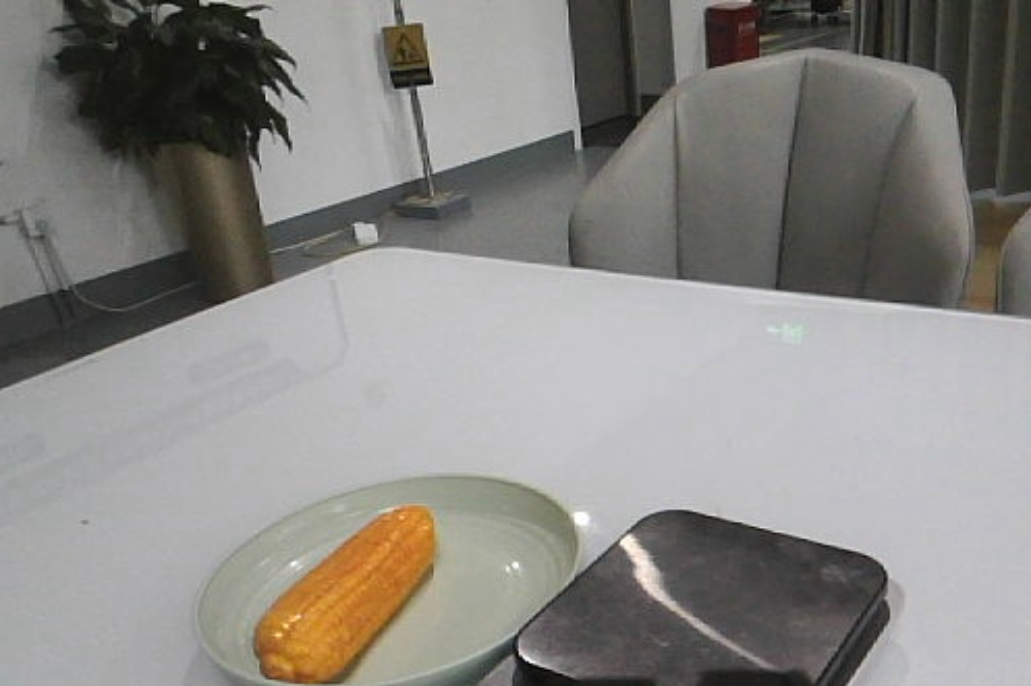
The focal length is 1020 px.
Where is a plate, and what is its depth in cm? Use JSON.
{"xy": [509, 548], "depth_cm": 58.2}
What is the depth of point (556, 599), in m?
0.482
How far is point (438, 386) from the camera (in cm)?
82.6
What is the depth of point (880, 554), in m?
0.566
